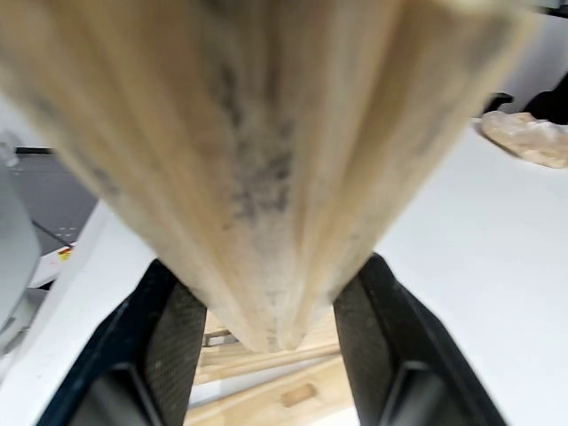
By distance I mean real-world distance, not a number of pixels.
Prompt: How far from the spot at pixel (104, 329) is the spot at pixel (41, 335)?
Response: 10.5 in

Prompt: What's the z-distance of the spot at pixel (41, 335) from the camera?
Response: 9.6 in

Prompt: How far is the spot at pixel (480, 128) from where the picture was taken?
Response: 24.9 in

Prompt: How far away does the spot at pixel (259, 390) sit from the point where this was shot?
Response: 8.5 in

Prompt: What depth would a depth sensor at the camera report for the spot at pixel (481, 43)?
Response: 1.5 in

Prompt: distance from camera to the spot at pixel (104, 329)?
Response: 2.4 in

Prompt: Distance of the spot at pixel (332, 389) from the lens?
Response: 8.6 in

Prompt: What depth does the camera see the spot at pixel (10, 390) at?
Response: 8.2 in

